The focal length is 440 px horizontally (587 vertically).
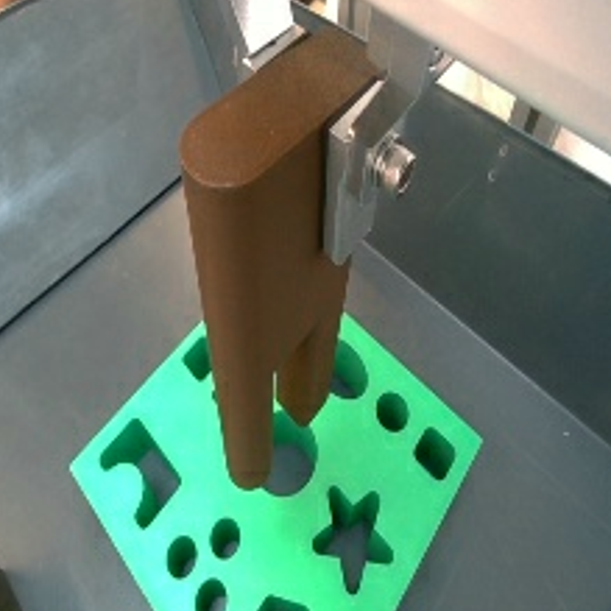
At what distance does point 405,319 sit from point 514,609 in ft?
0.685

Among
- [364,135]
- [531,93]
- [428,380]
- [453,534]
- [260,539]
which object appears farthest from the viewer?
[428,380]

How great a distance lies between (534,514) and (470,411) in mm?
80

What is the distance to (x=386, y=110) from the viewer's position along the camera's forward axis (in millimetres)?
112

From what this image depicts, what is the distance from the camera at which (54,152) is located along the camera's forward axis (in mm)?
458

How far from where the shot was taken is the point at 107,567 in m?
0.347

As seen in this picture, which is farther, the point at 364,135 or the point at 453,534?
the point at 453,534

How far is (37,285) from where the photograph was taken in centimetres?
45.7

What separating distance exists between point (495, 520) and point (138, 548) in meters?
0.284

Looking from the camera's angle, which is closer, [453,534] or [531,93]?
[531,93]

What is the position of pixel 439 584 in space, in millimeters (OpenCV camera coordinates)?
(105, 164, 347)

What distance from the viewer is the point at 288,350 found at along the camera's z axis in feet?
0.522

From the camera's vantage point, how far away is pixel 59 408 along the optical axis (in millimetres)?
406

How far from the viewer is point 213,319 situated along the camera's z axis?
5.20 inches

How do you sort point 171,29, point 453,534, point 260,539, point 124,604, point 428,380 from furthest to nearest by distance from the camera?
point 171,29 → point 428,380 → point 453,534 → point 124,604 → point 260,539

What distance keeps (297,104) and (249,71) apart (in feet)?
0.068

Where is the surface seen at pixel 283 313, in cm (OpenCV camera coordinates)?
(-0.7, 0.2, 14.3)

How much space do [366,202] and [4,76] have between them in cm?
46.5

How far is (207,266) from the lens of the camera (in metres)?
0.118

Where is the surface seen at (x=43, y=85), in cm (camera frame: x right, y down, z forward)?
(-28.0, -17.7, 44.7)

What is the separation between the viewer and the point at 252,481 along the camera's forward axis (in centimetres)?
20.6

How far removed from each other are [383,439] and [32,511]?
0.301m

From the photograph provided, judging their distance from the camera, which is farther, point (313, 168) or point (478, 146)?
point (478, 146)
